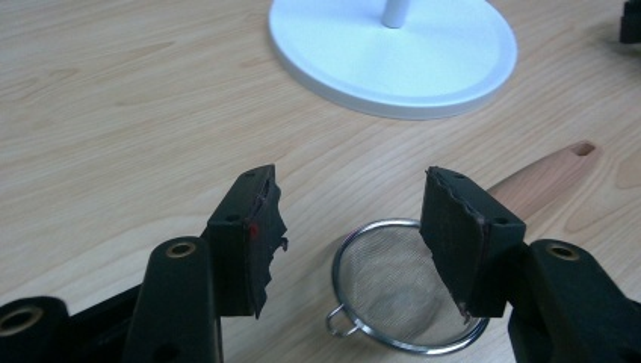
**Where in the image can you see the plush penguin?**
not in frame

